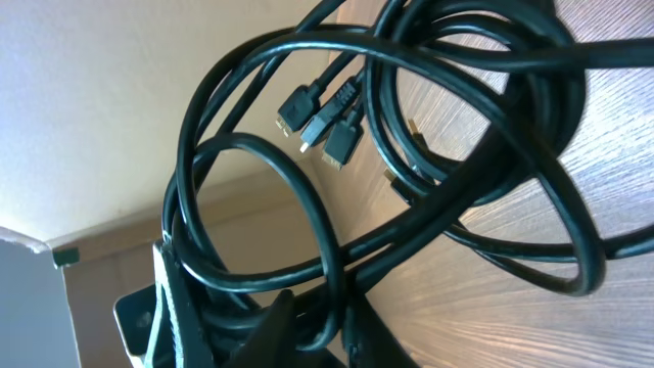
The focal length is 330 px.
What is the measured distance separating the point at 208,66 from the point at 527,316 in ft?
1.81

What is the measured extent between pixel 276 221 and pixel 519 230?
2.415ft

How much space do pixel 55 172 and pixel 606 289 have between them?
83.6 cm

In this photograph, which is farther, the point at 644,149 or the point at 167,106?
the point at 167,106

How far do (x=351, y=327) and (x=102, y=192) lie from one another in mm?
866

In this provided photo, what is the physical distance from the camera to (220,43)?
50.6cm

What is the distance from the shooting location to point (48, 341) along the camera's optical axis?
86.8 cm

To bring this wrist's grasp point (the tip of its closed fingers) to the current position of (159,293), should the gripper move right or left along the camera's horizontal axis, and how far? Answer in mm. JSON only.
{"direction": "left", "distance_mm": 63}

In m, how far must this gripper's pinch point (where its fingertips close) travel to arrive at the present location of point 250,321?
0.03

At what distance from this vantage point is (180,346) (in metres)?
0.11

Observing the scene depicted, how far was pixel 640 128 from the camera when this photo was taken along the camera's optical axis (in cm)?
19.6

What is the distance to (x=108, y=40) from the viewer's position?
0.43 metres

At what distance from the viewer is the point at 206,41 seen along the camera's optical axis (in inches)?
19.41

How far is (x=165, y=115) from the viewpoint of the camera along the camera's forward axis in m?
0.61

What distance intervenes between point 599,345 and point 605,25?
24.4 centimetres

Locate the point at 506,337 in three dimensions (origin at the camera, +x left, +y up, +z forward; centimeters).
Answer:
(-21.2, -17.9, 38.0)

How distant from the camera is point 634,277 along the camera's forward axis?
22.5cm

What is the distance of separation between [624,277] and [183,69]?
22.88 inches

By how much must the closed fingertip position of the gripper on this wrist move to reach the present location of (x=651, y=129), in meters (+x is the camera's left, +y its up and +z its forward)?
(-0.191, 0.066, 0.096)

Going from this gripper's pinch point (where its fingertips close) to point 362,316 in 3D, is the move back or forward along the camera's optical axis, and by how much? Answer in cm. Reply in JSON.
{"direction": "back", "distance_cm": 2.1}

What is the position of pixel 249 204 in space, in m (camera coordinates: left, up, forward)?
(0.217, -0.064, 0.975)

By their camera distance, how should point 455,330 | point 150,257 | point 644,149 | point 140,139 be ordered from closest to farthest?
point 644,149 < point 455,330 < point 140,139 < point 150,257

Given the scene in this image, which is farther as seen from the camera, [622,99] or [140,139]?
[140,139]

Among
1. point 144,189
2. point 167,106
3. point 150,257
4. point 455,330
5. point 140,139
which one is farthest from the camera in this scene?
point 150,257

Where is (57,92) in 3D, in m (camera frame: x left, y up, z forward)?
(0.386, 0.132, 0.476)

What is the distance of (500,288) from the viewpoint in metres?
0.36
